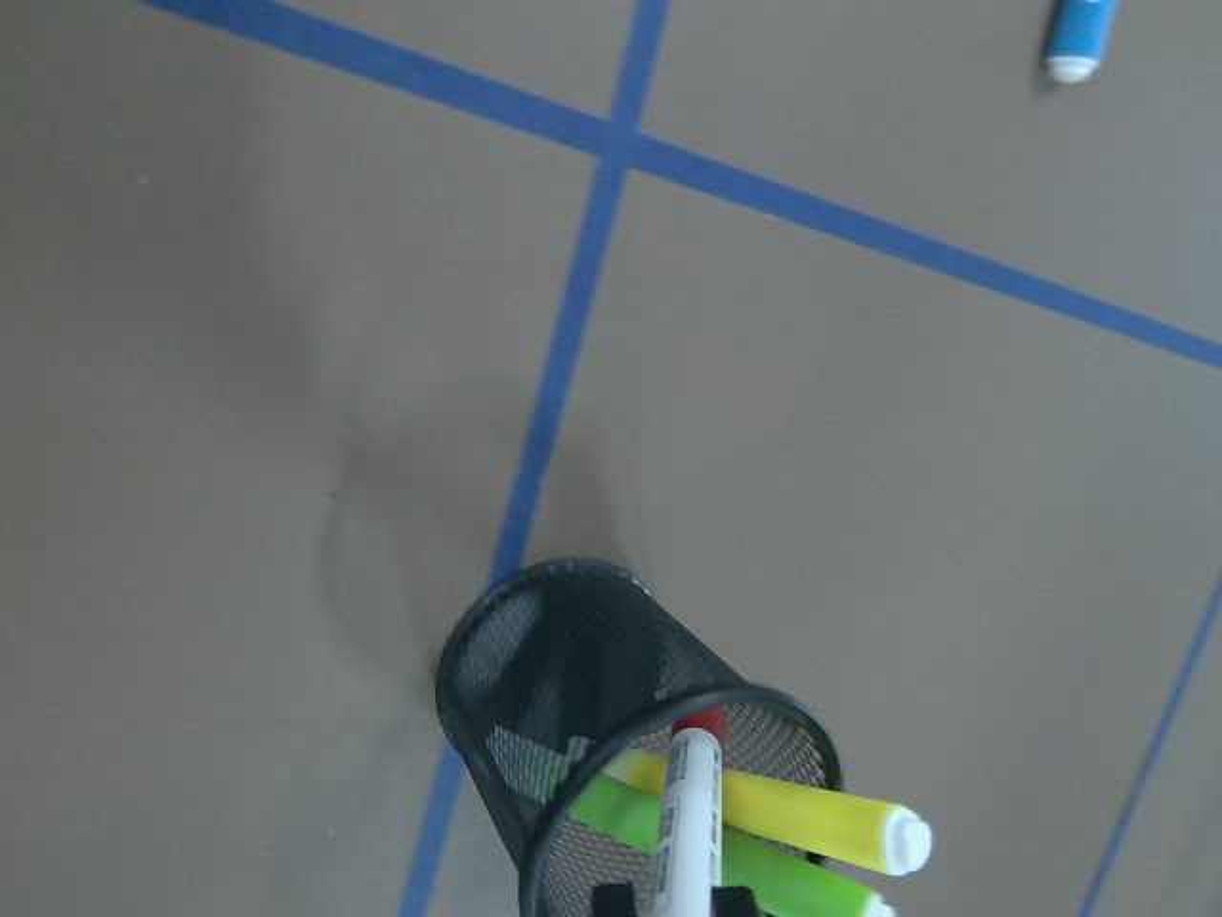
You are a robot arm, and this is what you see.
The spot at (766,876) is 11 cm above the work surface.
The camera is 25 cm above the work surface.
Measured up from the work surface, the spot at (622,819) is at 8 cm.
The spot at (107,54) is 0 cm above the work surface.
